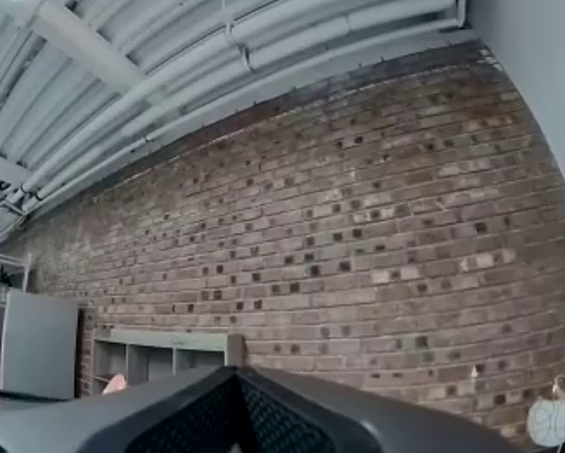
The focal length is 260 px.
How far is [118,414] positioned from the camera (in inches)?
2.17

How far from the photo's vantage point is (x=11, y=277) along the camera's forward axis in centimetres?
165.7

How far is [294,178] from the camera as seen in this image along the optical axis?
1161 millimetres

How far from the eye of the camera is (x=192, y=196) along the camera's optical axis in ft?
4.397

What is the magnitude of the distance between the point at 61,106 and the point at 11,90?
0.385 meters

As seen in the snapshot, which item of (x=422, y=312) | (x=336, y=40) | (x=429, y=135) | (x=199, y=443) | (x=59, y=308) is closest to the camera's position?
(x=199, y=443)

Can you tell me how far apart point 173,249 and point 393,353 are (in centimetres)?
109.3

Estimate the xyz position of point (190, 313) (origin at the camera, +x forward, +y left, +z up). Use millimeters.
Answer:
(1125, 420, -410)

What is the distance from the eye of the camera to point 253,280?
3.527 feet

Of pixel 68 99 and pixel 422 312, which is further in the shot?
pixel 68 99

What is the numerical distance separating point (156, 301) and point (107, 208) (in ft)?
2.898

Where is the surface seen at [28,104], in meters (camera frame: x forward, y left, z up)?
(1.245, 1.758, 0.919)

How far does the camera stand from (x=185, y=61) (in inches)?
40.75

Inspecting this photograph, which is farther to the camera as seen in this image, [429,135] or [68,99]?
[68,99]

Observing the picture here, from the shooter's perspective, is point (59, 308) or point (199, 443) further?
point (59, 308)

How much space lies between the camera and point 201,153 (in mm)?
1415

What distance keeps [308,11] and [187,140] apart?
38.47 inches

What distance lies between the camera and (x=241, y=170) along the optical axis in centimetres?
127.8

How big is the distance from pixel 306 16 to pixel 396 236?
1006mm

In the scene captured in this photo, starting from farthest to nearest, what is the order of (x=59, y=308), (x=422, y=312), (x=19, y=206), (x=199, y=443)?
(x=19, y=206) > (x=59, y=308) > (x=422, y=312) > (x=199, y=443)

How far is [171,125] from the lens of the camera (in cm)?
136.3

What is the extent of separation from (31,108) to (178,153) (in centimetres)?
124.0

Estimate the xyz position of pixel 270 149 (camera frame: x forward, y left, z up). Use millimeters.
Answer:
(1257, 53, 376)
